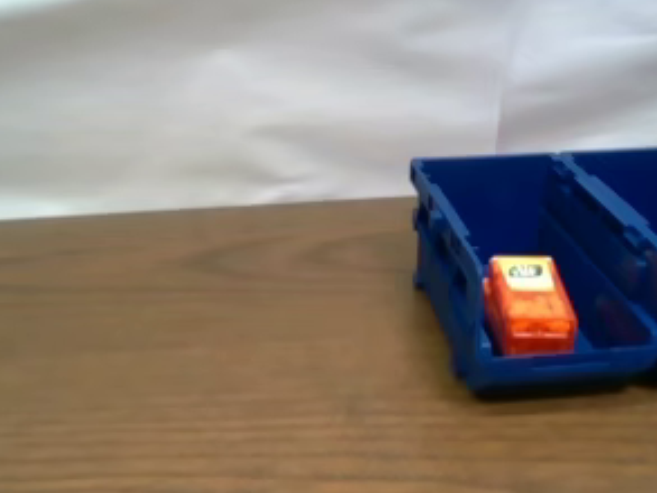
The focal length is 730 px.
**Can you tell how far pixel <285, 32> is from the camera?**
~22.1 inches

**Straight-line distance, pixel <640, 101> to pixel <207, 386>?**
~17.1 inches

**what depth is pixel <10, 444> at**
~14.3 inches

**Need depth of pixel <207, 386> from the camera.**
~15.9 inches

